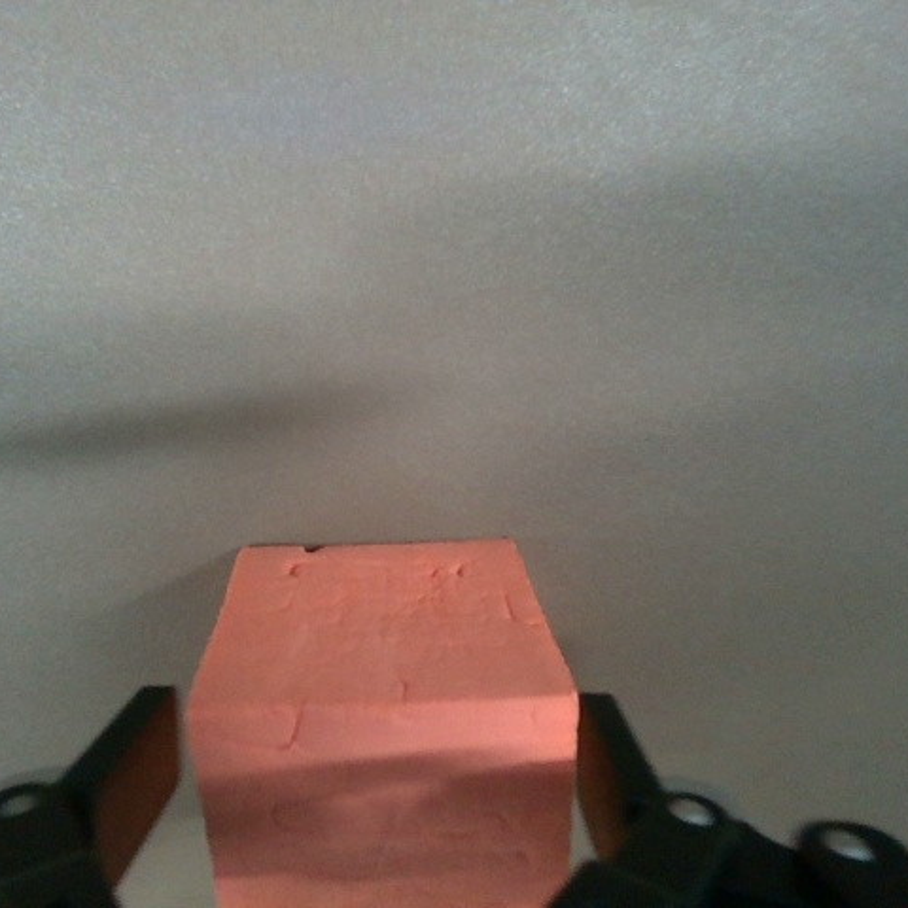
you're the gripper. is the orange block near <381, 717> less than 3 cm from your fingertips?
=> no
